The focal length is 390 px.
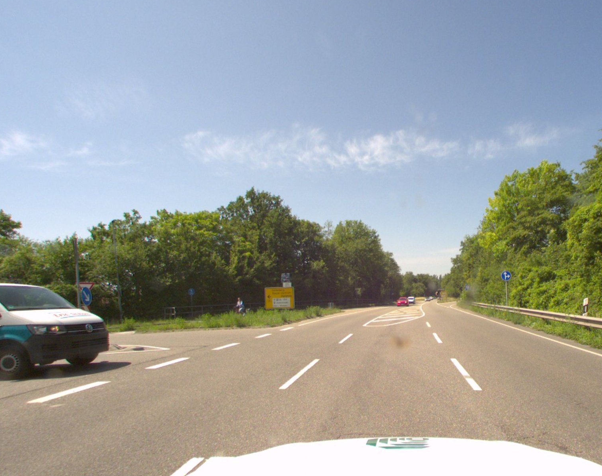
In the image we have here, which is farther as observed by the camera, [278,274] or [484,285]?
[278,274]

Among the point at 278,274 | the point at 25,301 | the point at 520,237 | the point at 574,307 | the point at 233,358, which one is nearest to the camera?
the point at 233,358

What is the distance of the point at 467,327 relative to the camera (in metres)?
15.6

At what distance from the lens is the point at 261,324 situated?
2004 centimetres

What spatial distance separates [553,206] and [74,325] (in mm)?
30987

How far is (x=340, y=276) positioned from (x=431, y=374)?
56531 millimetres

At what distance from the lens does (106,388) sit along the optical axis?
7.04 meters

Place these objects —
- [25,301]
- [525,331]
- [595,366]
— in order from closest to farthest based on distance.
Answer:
[595,366]
[25,301]
[525,331]

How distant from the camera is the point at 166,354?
11.2m

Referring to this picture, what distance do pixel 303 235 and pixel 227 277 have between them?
15174 mm

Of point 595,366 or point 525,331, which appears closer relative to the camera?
point 595,366

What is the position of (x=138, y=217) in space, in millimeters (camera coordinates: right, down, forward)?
(-15205, -1595, 43298)

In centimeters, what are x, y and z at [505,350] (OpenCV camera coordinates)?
(521, 278, 875)

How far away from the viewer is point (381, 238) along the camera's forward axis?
245 feet

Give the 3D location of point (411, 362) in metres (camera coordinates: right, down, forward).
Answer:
(2.40, 2.66, 7.91)

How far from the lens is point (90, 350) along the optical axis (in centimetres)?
919

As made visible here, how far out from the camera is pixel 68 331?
29.6 ft

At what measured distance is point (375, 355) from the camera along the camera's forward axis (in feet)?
29.8

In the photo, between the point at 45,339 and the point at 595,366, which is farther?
the point at 45,339

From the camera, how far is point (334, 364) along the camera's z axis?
315 inches

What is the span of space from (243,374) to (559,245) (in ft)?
76.7

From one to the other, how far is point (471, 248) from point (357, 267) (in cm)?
2358

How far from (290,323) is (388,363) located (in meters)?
13.9
